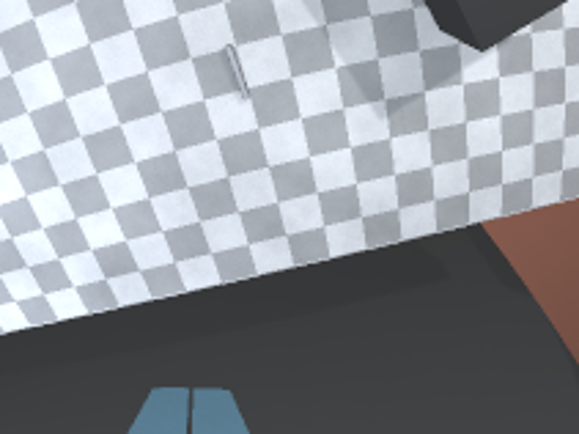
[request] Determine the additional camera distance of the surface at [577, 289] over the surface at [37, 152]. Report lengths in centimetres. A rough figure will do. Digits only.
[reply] 135
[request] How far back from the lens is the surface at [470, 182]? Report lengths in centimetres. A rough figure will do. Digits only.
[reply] 35
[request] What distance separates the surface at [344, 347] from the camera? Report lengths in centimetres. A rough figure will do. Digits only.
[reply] 71
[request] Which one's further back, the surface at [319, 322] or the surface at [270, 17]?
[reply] surface at [319, 322]
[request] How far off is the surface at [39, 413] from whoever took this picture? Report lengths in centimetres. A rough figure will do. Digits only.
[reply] 70
